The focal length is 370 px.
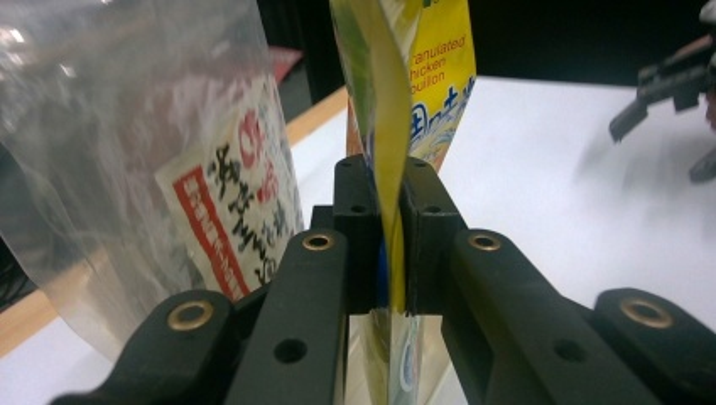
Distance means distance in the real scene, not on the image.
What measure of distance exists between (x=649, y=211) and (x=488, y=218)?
0.478 feet

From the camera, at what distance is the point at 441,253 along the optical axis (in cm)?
8.4

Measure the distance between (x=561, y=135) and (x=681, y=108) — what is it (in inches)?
5.00

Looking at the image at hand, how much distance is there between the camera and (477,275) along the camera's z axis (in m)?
0.068

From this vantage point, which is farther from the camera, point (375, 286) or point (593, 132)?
point (593, 132)

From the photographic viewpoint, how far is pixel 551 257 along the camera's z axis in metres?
0.316

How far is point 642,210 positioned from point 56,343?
54.7 centimetres

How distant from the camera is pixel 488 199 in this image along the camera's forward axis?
0.386 meters

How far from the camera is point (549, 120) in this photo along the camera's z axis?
0.496m

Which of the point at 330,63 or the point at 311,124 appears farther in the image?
the point at 330,63

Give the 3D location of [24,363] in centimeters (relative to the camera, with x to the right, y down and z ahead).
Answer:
(-28.2, 13.6, 30.8)

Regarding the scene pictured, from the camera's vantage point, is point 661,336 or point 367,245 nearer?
point 661,336

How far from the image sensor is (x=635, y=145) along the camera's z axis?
0.423 metres

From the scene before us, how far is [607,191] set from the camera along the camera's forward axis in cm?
37.0

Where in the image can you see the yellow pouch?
(404, 127)

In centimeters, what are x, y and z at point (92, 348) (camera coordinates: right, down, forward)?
(-22.7, 12.4, 31.0)

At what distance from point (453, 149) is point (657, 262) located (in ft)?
0.799

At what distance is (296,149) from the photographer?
536 millimetres
